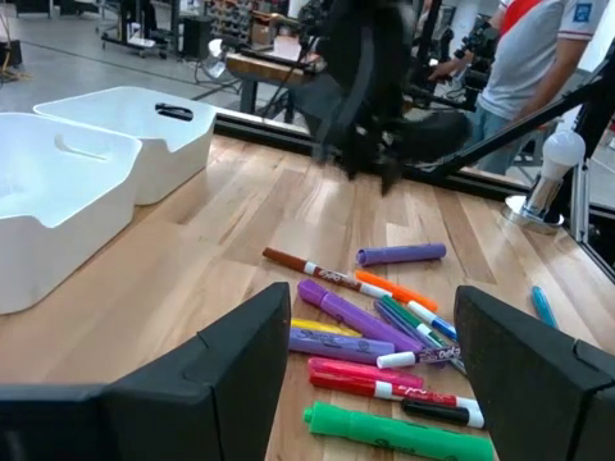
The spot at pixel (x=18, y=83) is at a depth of 138.4 inches.
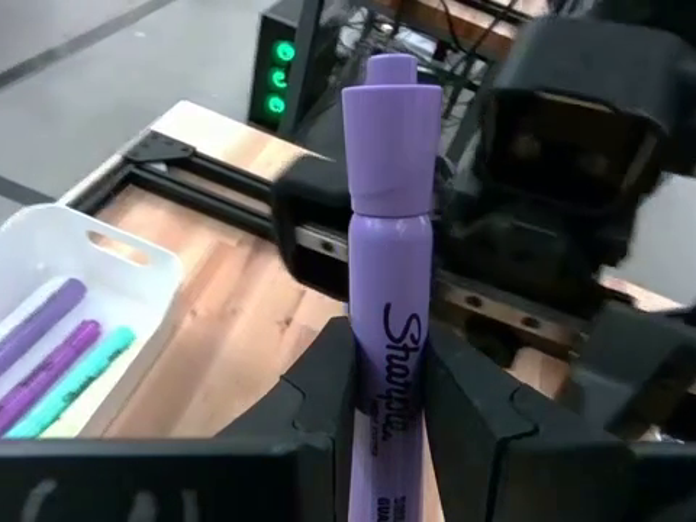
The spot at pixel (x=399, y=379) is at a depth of 3.4 inches.
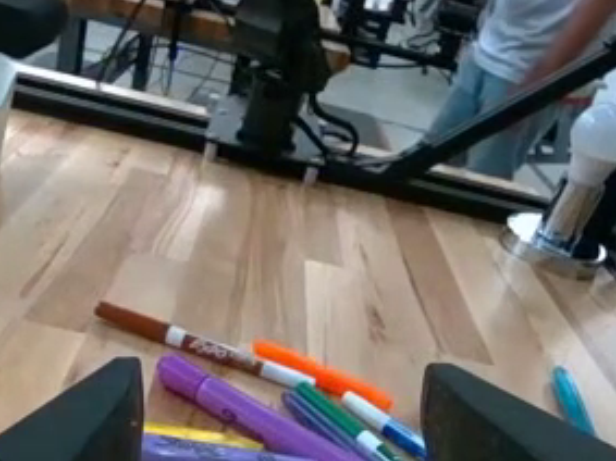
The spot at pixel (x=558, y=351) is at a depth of 21.3 inches.
